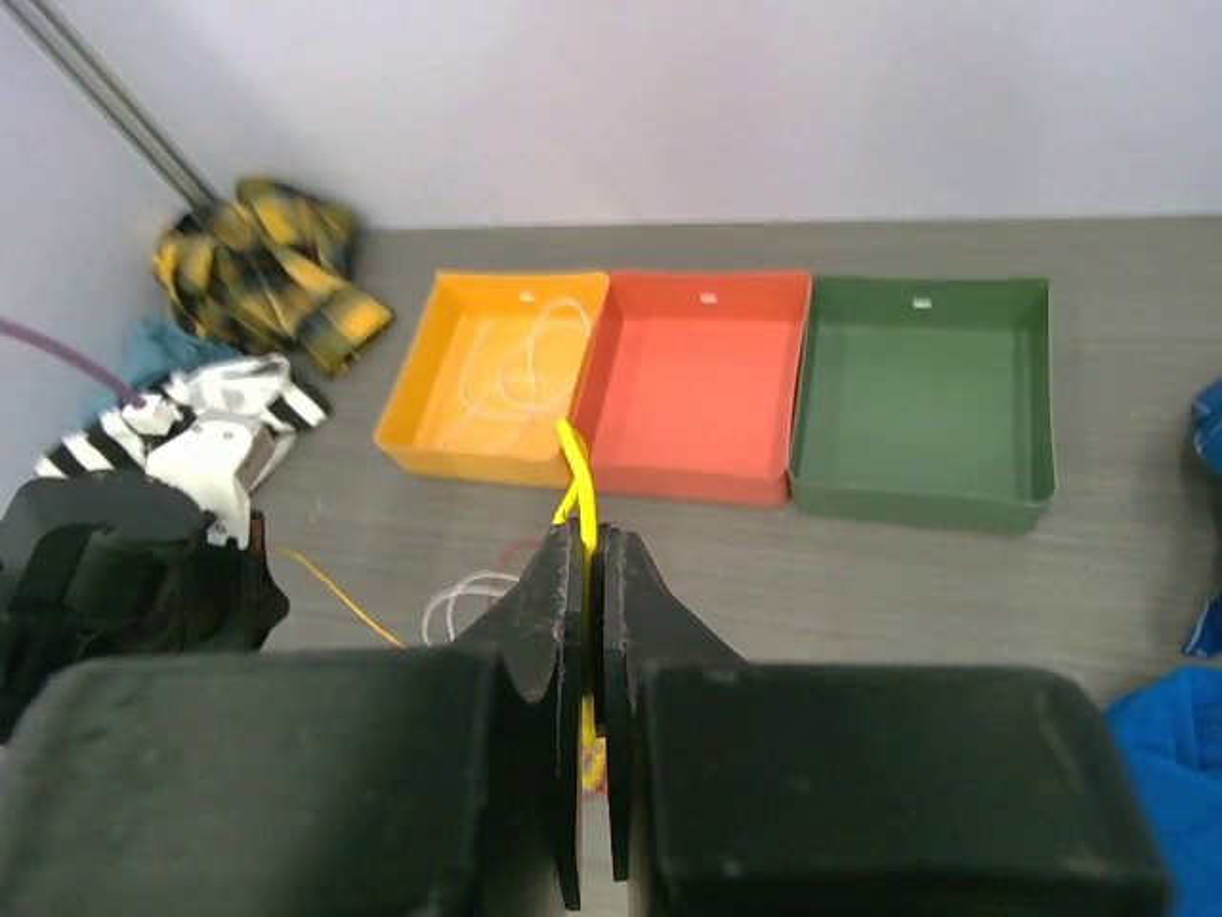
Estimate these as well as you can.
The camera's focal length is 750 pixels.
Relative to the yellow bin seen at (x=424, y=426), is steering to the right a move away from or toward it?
Away from
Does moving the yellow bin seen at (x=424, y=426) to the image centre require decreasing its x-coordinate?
No
